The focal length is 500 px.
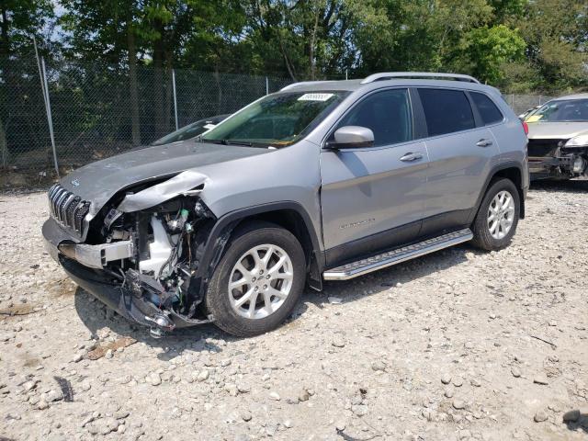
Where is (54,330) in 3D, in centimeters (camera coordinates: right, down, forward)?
(-188, 86, 391)

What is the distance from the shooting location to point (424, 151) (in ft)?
15.2

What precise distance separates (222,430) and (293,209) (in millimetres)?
1623

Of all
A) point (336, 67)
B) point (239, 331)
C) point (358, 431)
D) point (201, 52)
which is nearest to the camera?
point (358, 431)

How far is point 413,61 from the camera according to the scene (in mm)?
21047

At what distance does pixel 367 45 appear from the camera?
60.3 ft

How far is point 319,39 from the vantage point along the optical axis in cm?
1870

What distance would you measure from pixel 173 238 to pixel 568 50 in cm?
4257

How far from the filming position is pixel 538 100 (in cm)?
2725

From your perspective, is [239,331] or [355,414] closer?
[355,414]

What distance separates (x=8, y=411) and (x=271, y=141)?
8.58ft

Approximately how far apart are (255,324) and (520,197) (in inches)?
152

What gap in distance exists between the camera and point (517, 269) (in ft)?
17.1

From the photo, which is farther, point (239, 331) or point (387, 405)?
point (239, 331)

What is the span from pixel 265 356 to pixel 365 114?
222 cm

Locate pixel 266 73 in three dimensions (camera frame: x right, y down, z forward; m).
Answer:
(-0.98, -5.30, 17.97)

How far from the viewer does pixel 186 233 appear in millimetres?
3352

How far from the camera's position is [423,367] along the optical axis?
11.0 ft

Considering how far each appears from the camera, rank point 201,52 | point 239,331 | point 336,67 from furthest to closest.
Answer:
point 336,67, point 201,52, point 239,331

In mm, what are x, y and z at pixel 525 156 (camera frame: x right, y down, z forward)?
(2707, -748, 5816)

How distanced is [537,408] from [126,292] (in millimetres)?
2683

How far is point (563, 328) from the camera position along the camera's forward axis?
12.8ft

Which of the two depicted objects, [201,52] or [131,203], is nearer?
[131,203]
